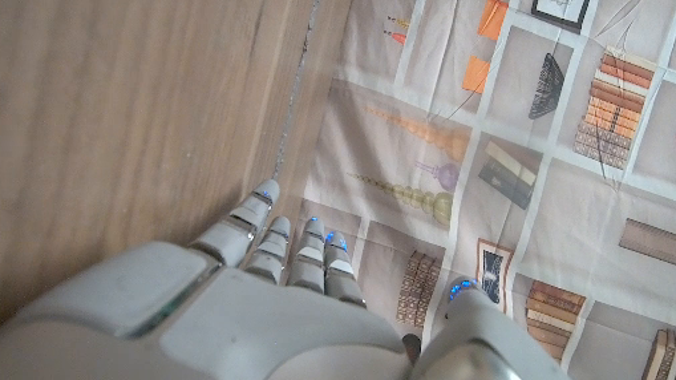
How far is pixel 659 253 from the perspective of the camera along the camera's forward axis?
535 mm

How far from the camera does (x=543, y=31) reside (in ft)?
1.785

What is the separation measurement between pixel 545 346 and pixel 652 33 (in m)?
0.561

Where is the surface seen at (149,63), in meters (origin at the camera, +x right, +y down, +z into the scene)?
(-0.056, -0.035, 0.094)

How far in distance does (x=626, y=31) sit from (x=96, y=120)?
78.0 cm

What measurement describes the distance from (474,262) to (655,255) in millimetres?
344

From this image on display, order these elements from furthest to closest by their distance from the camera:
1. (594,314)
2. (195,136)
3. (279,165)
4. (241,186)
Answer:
(594,314) → (279,165) → (241,186) → (195,136)

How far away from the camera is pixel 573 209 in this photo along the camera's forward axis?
53.7 centimetres

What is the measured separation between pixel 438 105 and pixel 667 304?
562 mm

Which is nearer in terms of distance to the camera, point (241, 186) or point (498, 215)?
point (241, 186)

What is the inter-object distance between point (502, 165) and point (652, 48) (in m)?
0.328

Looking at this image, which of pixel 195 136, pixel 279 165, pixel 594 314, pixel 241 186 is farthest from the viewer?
pixel 594 314

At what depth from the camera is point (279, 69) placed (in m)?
0.226

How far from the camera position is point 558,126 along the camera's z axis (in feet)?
1.768

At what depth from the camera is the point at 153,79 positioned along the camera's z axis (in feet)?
0.319

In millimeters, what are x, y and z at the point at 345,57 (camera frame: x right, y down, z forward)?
(15, -215, 548)

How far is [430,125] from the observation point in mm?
543

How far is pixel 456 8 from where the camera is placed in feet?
1.800

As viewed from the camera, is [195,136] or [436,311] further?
[436,311]

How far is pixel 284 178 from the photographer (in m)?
0.336

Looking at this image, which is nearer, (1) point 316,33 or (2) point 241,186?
(2) point 241,186

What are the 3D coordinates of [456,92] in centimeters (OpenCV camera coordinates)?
(21.4, -16.1, 54.4)

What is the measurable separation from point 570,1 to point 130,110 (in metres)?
0.717
